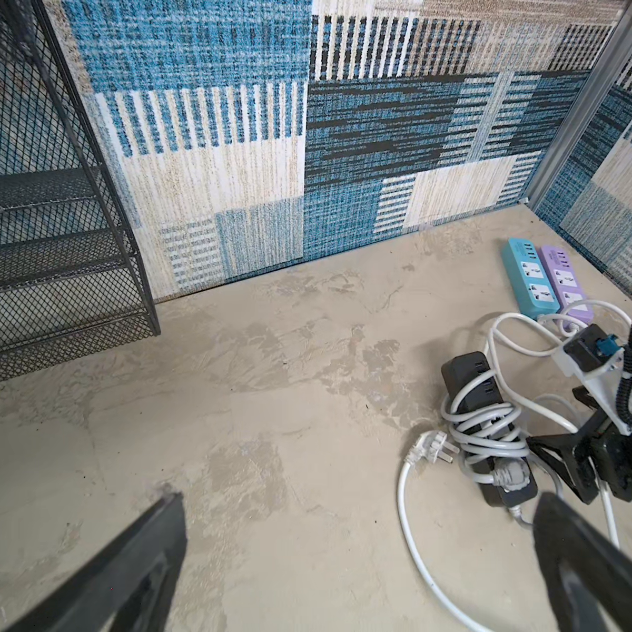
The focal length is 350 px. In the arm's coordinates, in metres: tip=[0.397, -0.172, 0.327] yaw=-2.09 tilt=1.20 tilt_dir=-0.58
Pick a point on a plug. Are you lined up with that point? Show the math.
Plug: pixel (427, 445)
Going straight down, the gripper lands at: (313, 602)
Offset right in the image ≈ 0.119 m
Offset up in the image ≈ 0.134 m
Image right, in the arm's axes = (cos(yaw), sin(yaw)) = (cos(-2.09), sin(-2.09)) = (-0.496, -0.868)
Image up, in the arm's axes = (-sin(yaw), cos(yaw)) = (0.868, -0.496)
Move = offset right × image right + offset up × image up = 0.119 × (-0.496, -0.868) + 0.134 × (0.868, -0.496) = (0.057, -0.170) m
Target = tip + move = (0.397, -0.172) + (0.057, -0.170) = (0.454, -0.342) m
Length of the move = √(0.057² + (-0.170)²) = 0.179 m
Lined up (within 0.02 m)? 0.179 ≥ 0.02, so no
